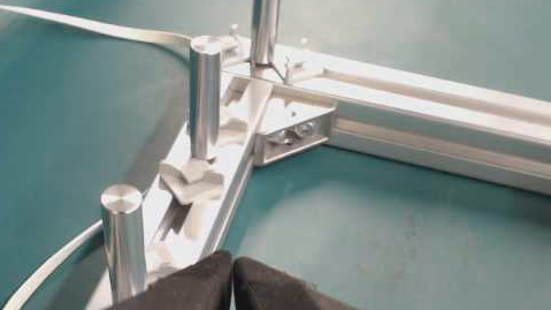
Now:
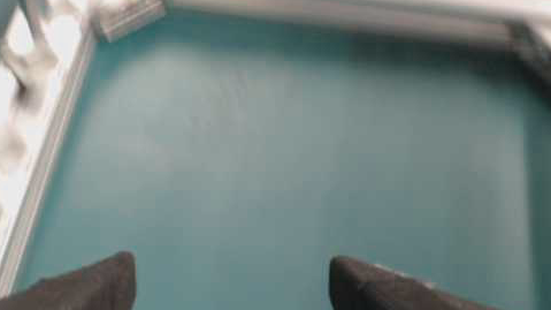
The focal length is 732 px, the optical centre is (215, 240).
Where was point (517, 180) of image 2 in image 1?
out of view
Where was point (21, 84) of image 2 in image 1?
[177, 203]
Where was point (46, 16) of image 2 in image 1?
[214, 131]
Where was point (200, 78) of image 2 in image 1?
[365, 223]
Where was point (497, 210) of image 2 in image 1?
out of view
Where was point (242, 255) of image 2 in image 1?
out of view
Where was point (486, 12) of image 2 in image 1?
out of view
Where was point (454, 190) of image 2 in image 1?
out of view
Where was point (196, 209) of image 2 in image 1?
out of view
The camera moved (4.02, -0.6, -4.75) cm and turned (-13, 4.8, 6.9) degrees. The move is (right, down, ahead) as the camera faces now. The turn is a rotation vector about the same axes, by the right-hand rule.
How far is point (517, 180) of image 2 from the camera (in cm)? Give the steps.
Match in image 1: out of view, so can't triangulate
Depth by eye ≈ 33.4 cm
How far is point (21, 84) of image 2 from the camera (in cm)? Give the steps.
Match in image 1: (177, 203)
Lens distortion: small
Corrected for the turn = (177, 203) rotated by (13, -4.8, -6.9) degrees = (98, 40)
Disparity in x = 98 - 21 = 77 px
Pixels from centre = 98 - 215 = -117 px
Depth = (focal length · move right - pixels from centre · move ahead) / disparity = (732 · 4.02 - (-117) · (-4.75)) / 77 = (2942.64 - 555.75) / 77 = 2386.89 / 77 = 31.0 cm
